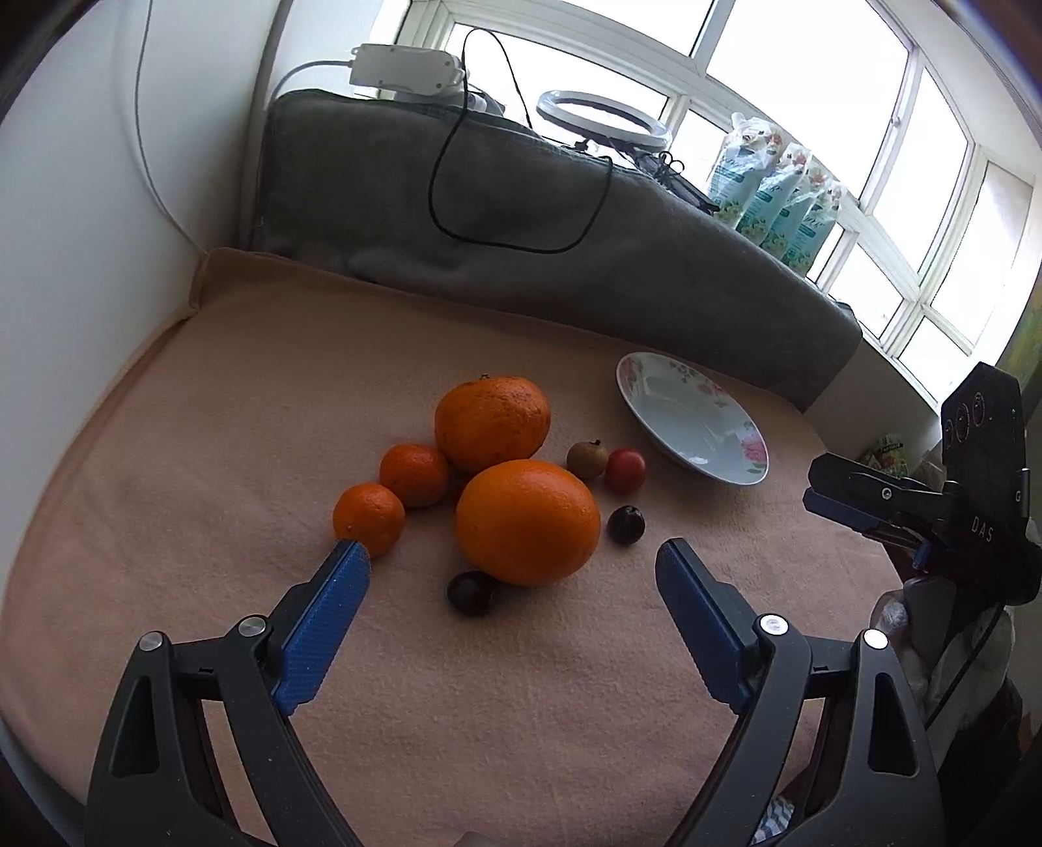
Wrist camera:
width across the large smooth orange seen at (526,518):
7cm
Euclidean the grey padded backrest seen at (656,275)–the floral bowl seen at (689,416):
15cm
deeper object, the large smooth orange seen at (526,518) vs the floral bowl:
the floral bowl
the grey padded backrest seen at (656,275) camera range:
37cm
